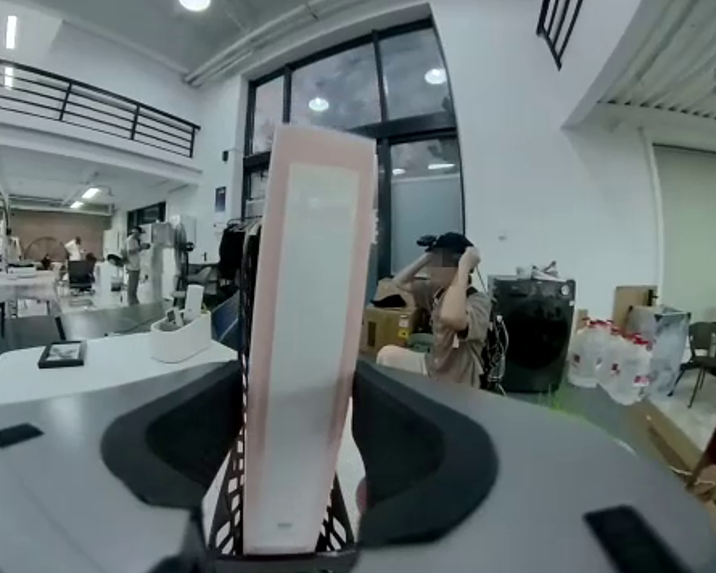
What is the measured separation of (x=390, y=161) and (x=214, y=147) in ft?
10.843

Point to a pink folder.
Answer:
[306,325]

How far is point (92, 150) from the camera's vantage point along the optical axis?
1.838 meters

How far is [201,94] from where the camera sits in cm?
351.2

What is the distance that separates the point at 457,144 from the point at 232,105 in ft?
12.937

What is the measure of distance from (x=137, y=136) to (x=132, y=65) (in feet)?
4.993

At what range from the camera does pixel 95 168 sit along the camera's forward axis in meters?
2.196

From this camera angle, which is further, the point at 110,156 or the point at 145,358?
the point at 110,156

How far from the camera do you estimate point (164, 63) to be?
8.318 ft

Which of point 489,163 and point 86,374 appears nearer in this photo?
point 86,374

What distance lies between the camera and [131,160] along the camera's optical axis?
8.087 feet

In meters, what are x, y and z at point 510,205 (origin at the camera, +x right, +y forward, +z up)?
(1.649, 2.388, 0.786)

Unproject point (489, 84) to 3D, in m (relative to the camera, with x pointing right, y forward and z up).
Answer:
(1.684, 2.187, 2.209)

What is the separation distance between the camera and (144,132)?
2.655 meters

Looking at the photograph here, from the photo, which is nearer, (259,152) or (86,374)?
(86,374)

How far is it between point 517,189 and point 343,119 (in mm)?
2502

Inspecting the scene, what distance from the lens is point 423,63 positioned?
8.543 feet

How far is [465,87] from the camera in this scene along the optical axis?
2288 millimetres
